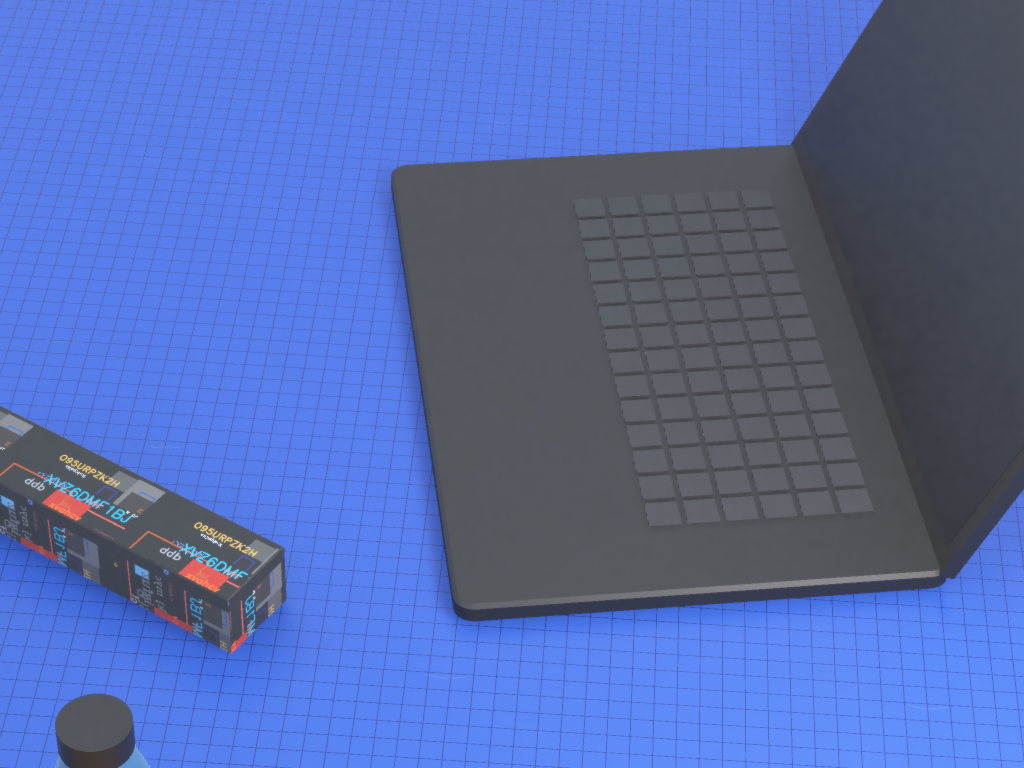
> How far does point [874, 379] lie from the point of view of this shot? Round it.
~1.3 m
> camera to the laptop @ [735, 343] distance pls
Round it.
~1.4 m
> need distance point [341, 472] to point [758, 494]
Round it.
~0.2 m
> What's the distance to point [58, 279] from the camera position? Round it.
~1.4 m
